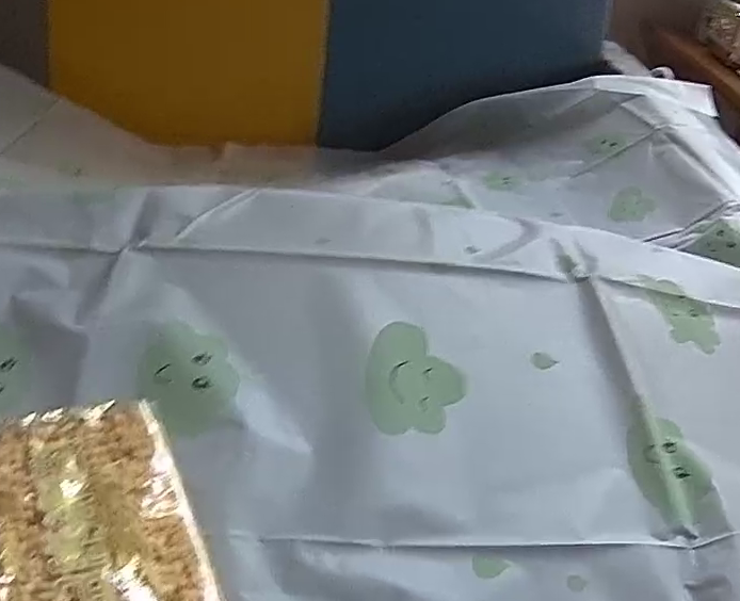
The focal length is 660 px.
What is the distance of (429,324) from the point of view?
314mm

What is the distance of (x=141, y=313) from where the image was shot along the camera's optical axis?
0.966ft

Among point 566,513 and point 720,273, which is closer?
point 566,513

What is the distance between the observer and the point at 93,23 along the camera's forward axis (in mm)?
774

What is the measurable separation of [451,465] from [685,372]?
0.153 metres

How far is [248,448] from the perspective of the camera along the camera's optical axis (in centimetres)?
24.4

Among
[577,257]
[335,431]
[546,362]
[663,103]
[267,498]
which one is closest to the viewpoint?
[267,498]

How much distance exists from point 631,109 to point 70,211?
62.0 cm

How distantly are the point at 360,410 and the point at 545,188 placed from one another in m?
0.478

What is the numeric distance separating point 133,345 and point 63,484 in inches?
3.71

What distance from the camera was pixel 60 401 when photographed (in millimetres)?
249

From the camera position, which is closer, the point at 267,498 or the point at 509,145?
the point at 267,498

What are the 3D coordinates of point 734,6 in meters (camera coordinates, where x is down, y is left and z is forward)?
(-0.512, -0.574, 0.866)

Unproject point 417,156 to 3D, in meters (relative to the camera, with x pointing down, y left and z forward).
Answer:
(-0.187, -0.061, 0.825)

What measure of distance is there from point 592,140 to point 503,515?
23.23 inches

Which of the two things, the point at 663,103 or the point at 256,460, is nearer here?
the point at 256,460

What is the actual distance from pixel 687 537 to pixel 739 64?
0.909 meters

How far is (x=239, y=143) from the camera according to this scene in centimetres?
85.5

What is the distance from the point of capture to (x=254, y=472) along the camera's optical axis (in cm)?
23.6

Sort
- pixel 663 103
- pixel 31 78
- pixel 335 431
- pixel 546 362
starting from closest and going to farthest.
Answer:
1. pixel 335 431
2. pixel 546 362
3. pixel 663 103
4. pixel 31 78

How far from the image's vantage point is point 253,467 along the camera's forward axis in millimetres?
238

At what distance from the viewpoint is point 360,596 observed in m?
0.201

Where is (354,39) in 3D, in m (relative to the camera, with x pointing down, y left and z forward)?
(-0.344, 0.014, 0.808)
